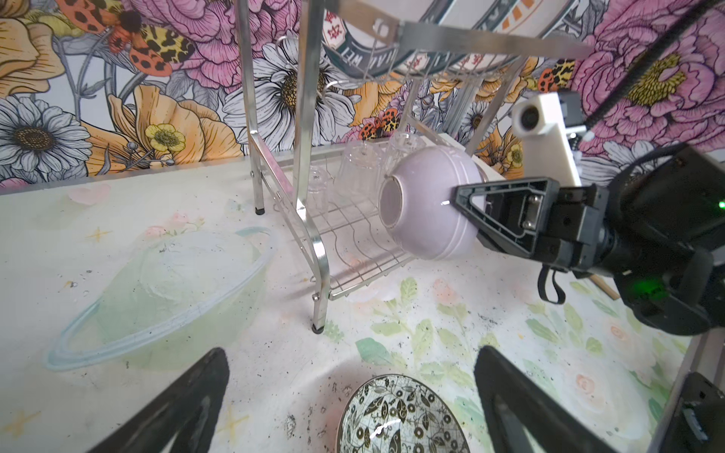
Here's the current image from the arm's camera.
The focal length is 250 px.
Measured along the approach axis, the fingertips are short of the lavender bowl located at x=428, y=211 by 146 millimeters.
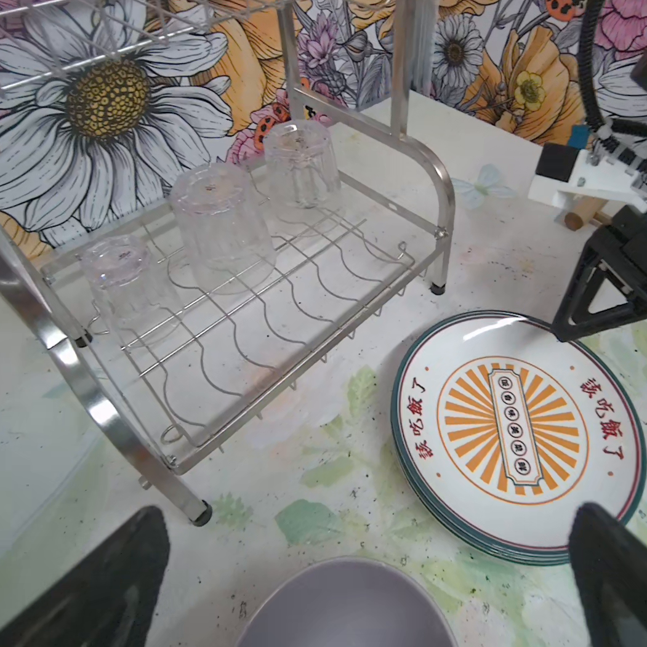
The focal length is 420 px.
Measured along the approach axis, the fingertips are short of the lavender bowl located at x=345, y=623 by 73 millimeters.
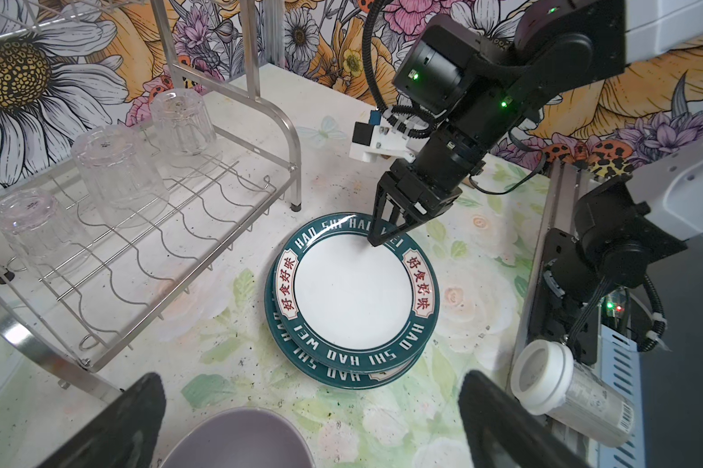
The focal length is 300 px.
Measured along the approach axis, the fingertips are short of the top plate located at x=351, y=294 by 250 millimeters.
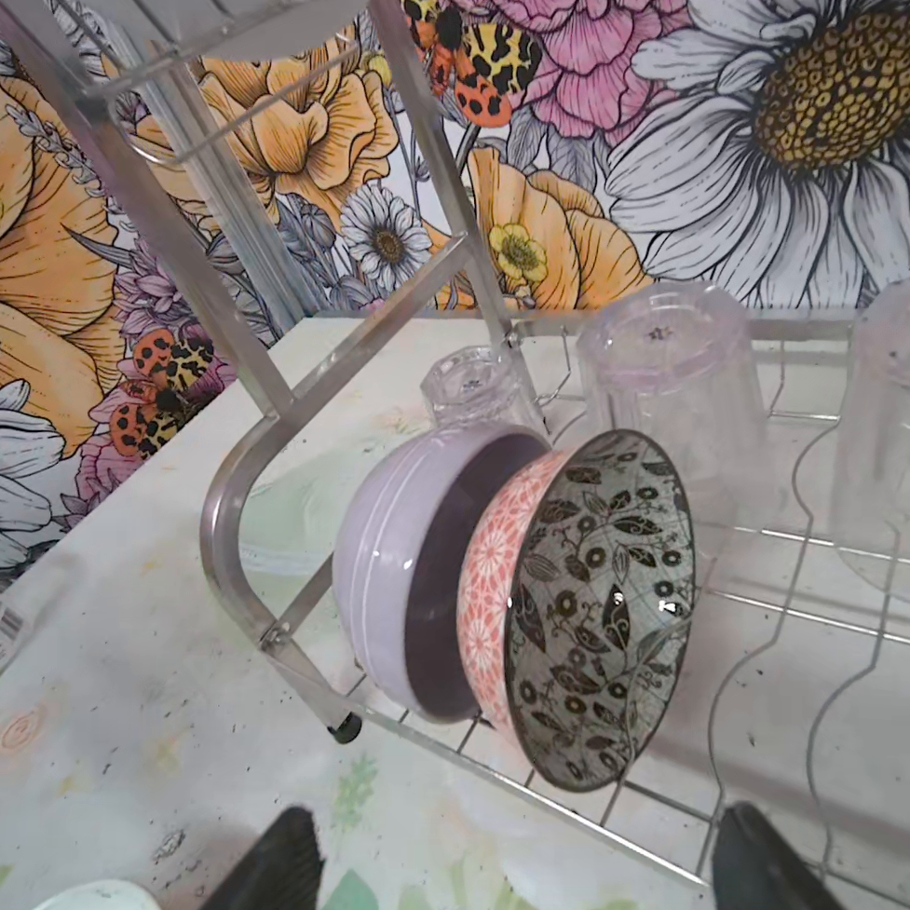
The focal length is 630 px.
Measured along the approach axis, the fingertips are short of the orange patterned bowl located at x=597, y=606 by 160 millimeters.
